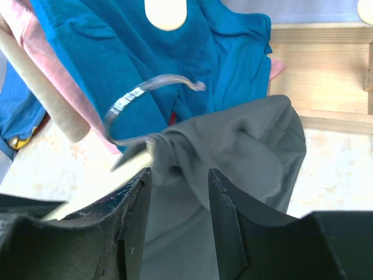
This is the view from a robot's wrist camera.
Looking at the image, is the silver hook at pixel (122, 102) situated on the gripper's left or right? Compared with the jaws, the silver hook at pixel (122, 102) is off to the left.
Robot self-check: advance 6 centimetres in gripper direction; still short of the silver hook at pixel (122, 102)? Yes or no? Yes.
